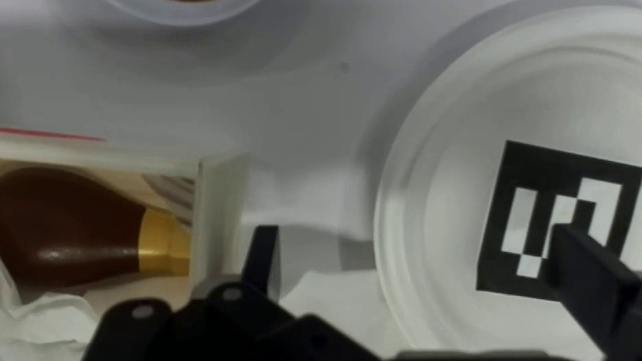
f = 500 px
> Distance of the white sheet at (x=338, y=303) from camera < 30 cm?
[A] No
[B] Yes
B
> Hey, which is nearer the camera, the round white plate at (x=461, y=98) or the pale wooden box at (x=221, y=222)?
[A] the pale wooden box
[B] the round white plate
A
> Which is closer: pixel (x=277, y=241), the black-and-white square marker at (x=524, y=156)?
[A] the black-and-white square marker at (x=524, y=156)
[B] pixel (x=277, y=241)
B
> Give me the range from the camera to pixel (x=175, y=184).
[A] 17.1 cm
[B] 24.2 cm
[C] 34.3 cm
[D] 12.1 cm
A
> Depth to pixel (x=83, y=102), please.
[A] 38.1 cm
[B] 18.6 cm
B
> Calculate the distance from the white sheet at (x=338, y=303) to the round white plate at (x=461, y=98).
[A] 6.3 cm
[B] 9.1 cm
B
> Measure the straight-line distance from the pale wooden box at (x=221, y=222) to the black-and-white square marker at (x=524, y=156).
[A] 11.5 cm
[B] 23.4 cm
A
